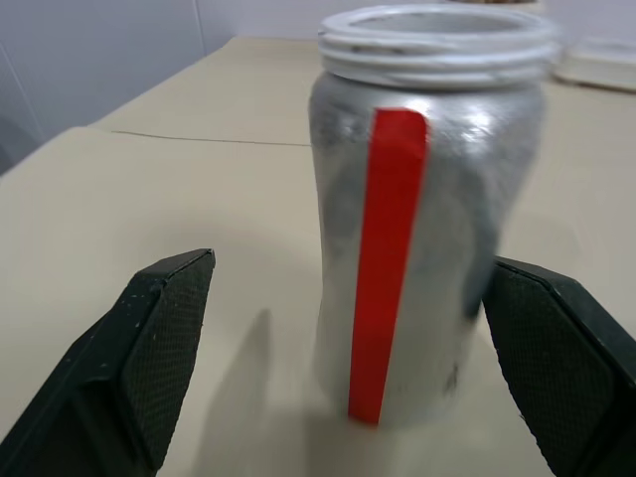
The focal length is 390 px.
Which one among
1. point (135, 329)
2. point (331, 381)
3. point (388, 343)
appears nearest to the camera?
point (135, 329)

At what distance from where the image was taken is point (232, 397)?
0.411ft

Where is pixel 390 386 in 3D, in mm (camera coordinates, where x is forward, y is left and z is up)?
(103, -19, -39)

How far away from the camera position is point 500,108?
2.94 inches

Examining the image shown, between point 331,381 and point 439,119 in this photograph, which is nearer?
point 439,119

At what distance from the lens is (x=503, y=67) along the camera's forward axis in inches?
2.80

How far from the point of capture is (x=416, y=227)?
0.072 m

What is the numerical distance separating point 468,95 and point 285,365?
0.337ft

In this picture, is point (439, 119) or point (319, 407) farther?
point (319, 407)

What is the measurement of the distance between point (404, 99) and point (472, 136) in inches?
0.50

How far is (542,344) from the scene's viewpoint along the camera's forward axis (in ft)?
0.234

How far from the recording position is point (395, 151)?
2.55 inches

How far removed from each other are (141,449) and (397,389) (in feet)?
0.210

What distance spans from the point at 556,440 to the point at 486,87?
63 mm

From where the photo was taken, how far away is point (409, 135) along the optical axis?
64mm

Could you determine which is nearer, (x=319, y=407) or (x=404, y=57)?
(x=404, y=57)

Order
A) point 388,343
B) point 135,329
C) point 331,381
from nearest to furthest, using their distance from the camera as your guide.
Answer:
point 135,329 → point 388,343 → point 331,381

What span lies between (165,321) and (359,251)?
0.038m

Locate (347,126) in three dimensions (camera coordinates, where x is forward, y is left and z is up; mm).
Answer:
(68, -5, 19)

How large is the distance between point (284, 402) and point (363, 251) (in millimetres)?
70

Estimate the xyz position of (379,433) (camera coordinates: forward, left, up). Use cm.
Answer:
(11.3, -1.8, -5.7)

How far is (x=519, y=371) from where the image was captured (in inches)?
3.04

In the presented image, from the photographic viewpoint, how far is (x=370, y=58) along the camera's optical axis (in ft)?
0.213
